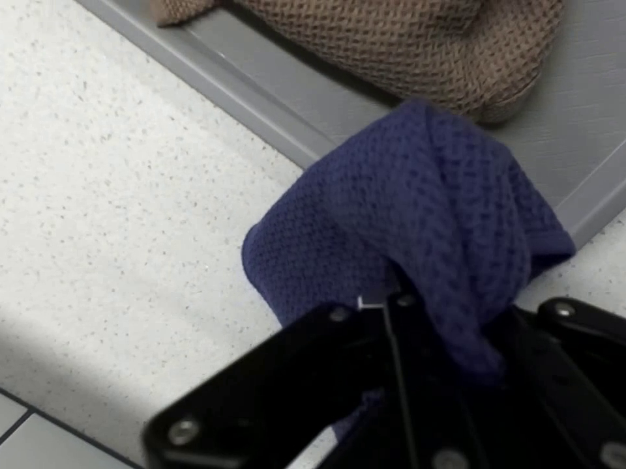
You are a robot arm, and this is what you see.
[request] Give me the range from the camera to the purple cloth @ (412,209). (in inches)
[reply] roughly 4.9 inches
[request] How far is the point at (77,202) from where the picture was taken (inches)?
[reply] roughly 12.8 inches
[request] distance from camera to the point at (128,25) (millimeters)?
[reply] roughly 258 millimeters
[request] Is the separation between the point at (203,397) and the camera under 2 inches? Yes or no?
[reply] no
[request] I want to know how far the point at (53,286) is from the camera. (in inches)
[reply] roughly 14.0 inches
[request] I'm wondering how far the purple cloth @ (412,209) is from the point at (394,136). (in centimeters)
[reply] roughly 2.4 centimeters
